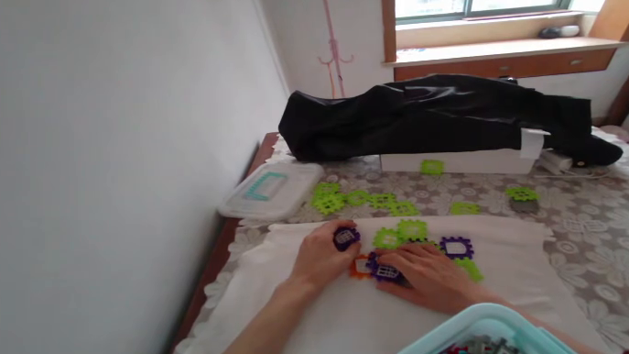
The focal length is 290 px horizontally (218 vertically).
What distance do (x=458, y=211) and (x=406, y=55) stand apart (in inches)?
69.34

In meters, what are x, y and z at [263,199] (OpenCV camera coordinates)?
(-0.110, 0.069, 0.690)

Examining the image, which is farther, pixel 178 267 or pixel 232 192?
pixel 232 192

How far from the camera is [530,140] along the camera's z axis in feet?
1.630

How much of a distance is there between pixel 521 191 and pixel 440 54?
175.1cm

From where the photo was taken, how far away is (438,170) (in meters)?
0.653

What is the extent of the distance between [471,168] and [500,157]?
7.0cm

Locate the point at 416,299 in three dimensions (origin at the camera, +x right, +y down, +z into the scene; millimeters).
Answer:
(144, 232, 391)

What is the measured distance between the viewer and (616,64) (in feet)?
5.376

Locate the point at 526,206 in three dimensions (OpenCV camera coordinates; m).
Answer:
(0.421, 0.080, 0.512)

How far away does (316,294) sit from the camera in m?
0.410

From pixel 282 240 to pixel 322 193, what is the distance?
18.7 cm

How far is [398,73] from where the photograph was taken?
1.803 m

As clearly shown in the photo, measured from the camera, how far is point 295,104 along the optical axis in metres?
0.735

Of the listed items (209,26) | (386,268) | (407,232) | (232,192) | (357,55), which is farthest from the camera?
(357,55)

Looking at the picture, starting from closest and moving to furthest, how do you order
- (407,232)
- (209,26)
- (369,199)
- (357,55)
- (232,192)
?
(407,232), (369,199), (232,192), (209,26), (357,55)

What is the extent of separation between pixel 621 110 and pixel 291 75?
8.373 feet

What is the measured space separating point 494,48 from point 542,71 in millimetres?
398

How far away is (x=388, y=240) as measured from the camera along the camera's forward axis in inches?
19.64

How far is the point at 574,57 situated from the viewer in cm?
163.2

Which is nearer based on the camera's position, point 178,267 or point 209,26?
point 178,267

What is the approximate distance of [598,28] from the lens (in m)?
1.719

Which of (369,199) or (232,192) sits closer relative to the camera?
(369,199)
